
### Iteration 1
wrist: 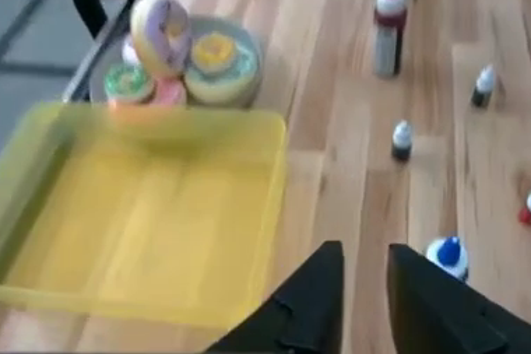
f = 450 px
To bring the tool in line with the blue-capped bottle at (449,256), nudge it right.

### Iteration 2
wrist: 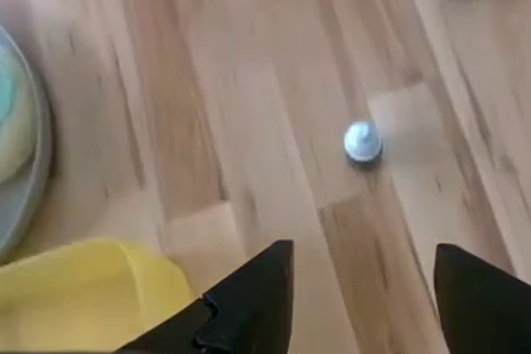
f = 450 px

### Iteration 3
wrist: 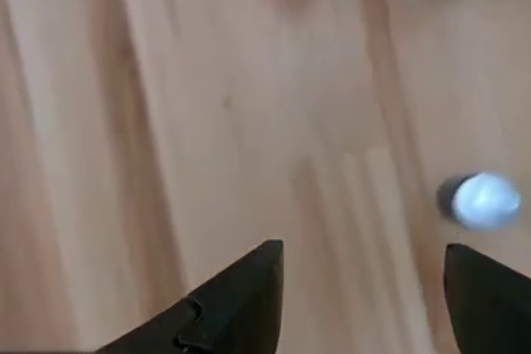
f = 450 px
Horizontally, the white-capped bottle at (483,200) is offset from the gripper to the right.
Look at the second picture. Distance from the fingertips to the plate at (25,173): 24 centimeters.

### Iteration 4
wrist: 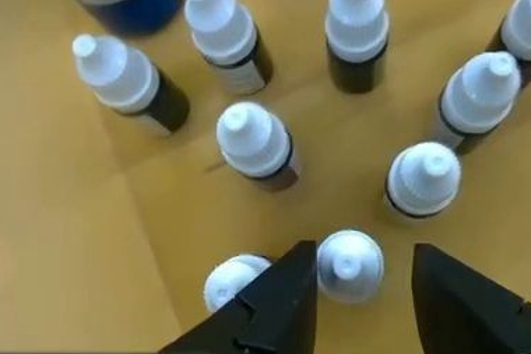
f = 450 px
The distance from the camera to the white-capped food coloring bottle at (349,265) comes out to 11 centimeters.
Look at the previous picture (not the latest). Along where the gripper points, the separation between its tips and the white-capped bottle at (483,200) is 3 centimeters.
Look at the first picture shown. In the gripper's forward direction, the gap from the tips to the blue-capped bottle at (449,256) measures 16 centimeters.
